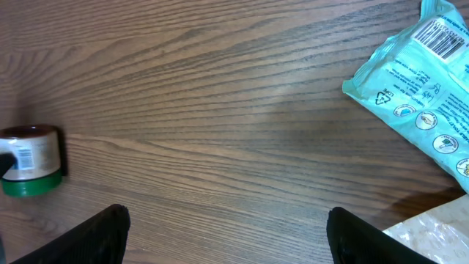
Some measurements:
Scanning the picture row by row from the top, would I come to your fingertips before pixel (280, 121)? No.
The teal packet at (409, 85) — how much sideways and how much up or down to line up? Roughly 118 mm right and 33 mm up.
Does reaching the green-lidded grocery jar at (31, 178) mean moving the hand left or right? Hmm, left.
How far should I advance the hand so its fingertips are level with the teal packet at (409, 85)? Approx. 85 mm.
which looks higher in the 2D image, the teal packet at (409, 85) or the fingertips In the 2D image, the teal packet at (409, 85) appears higher than the fingertips.
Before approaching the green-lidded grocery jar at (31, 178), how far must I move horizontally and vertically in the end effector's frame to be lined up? You'd move 269 mm left and 117 mm down.
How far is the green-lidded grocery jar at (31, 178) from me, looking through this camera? Around 314 mm.
